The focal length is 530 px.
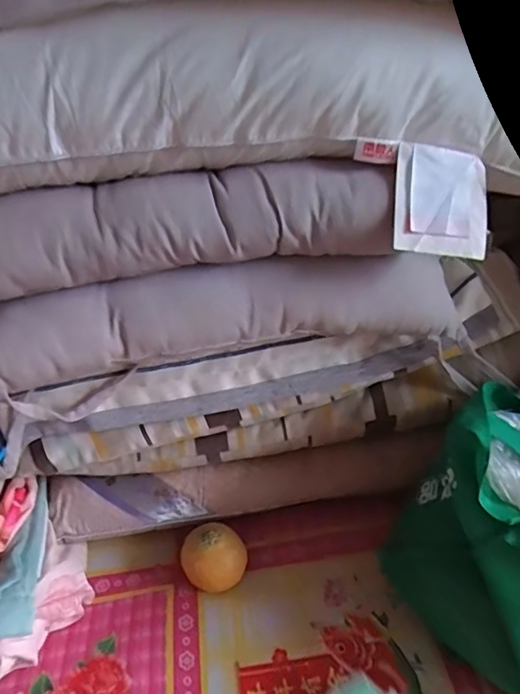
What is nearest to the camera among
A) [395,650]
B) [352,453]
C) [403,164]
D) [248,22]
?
[248,22]

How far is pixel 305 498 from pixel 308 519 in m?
0.026

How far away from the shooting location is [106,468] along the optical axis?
56.4 centimetres

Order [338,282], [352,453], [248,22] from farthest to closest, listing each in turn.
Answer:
[352,453] → [338,282] → [248,22]

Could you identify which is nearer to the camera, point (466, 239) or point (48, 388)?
point (466, 239)

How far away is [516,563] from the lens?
0.404 m

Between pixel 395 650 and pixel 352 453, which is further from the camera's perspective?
pixel 352 453

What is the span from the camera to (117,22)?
1.212ft

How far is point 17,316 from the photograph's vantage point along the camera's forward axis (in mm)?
425

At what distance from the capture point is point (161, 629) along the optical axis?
51.6cm

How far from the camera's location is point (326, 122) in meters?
0.391

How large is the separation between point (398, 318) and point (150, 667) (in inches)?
15.58

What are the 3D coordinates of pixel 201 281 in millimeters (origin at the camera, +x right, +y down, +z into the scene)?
(-49, -55, 444)

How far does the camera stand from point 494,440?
17.25 inches

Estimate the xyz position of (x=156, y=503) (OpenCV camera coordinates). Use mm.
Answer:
(-112, 169, 574)

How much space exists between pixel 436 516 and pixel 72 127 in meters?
0.432

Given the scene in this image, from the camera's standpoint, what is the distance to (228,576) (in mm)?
532

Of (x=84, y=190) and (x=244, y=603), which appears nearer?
(x=84, y=190)

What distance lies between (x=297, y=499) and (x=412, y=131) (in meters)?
0.393

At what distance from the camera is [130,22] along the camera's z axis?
0.368m

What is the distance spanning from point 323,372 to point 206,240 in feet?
0.611

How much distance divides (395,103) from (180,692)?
1.725 feet

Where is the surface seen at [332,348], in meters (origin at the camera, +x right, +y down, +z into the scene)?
(0.073, 0.002, 0.530)
